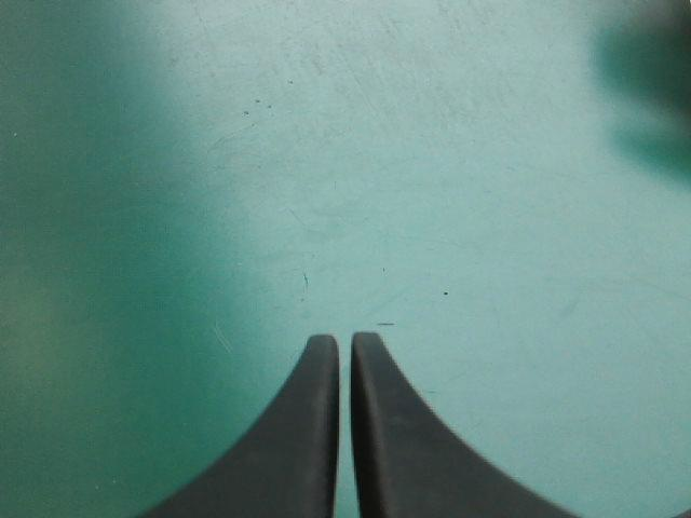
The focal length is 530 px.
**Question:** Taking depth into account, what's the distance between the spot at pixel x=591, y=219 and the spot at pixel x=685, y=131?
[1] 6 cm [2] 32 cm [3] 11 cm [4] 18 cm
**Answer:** 3

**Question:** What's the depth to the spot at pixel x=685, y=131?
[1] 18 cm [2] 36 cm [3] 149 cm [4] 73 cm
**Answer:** 2

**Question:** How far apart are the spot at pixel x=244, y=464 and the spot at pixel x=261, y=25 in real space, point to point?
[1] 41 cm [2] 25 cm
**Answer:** 1

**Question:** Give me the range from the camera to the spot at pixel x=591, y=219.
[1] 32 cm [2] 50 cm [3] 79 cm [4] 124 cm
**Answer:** 1

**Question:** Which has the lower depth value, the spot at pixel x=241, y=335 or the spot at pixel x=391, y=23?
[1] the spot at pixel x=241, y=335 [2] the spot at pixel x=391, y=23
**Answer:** 1

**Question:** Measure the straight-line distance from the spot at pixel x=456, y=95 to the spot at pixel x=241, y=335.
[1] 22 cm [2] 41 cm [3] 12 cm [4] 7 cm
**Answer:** 1

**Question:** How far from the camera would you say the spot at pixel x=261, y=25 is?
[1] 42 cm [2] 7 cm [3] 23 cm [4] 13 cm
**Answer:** 1

